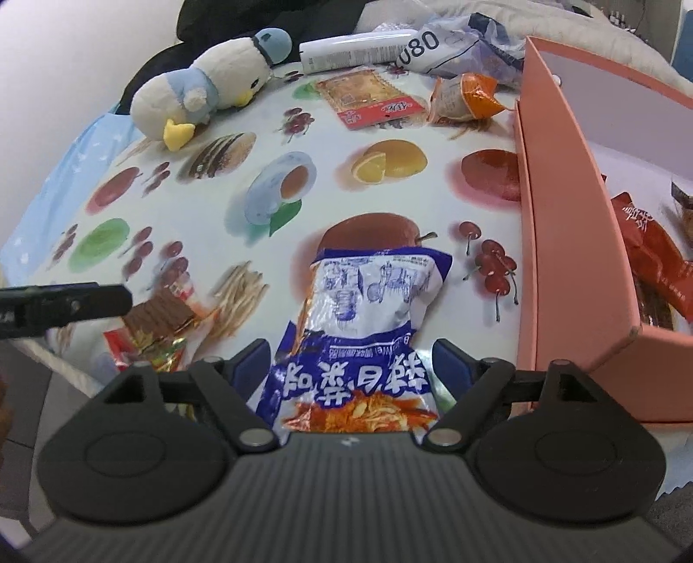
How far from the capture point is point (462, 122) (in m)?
0.34

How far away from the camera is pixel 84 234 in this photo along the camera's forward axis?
32.1 centimetres

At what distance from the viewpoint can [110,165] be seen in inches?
16.80

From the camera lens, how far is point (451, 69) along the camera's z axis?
0.39 meters

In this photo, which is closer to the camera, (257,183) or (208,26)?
(257,183)

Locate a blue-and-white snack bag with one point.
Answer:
(368, 303)

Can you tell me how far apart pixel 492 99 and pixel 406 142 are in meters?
0.11

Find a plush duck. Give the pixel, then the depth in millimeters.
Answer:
[203,93], 354 millimeters

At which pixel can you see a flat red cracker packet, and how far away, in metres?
(368,98), 0.389 metres

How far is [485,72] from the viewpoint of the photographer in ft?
1.20

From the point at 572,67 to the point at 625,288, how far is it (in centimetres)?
32.7

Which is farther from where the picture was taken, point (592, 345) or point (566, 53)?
point (566, 53)

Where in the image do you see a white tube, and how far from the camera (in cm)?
(355, 52), 44.2 cm

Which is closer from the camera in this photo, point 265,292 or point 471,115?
point 265,292

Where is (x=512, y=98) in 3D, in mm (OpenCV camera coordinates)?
(228, -241, 366)

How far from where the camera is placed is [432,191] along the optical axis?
0.28 meters

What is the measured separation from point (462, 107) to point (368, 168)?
0.14 metres

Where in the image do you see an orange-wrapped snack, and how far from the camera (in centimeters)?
(463,98), 30.9 centimeters

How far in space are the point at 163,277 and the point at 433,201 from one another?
0.822 ft

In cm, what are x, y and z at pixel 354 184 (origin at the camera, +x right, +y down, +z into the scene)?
(0.3, -7.9, 29.3)

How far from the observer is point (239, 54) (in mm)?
370

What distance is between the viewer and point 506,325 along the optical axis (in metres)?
0.19

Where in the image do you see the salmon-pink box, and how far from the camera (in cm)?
(558, 216), 14.4 cm
